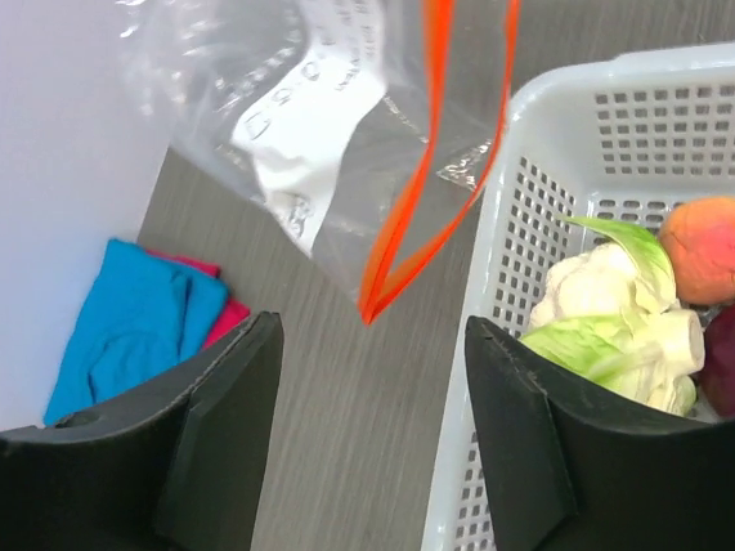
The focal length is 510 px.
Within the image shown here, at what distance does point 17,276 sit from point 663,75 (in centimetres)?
61.7

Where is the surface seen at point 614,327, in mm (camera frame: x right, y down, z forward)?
(121, 25, 242)

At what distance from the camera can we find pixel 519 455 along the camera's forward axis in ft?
0.312

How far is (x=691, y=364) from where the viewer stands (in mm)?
251

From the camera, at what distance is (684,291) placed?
0.282 m

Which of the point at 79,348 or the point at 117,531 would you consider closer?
the point at 117,531

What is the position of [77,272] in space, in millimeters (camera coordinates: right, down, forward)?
(-340, -4, 600)

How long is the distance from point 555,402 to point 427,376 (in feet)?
1.074

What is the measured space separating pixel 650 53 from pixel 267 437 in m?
0.271

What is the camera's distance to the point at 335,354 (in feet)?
1.492

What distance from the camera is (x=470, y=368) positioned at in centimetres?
14.2

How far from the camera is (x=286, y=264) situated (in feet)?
1.670

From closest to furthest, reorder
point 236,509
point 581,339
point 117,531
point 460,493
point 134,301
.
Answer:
1. point 117,531
2. point 236,509
3. point 581,339
4. point 460,493
5. point 134,301

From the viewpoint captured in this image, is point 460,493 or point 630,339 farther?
point 460,493

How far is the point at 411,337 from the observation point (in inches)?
16.49

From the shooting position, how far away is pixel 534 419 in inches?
3.37

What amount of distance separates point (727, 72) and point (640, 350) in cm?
14.7

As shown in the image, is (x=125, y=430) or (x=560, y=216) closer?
(x=125, y=430)

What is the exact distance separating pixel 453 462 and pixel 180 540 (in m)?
0.220

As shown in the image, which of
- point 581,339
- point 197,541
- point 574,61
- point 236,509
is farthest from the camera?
point 574,61

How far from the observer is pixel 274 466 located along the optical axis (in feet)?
1.519

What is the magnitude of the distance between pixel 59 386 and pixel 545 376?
64.0 cm

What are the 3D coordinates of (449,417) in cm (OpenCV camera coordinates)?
(4.5, 7.8, 27.8)
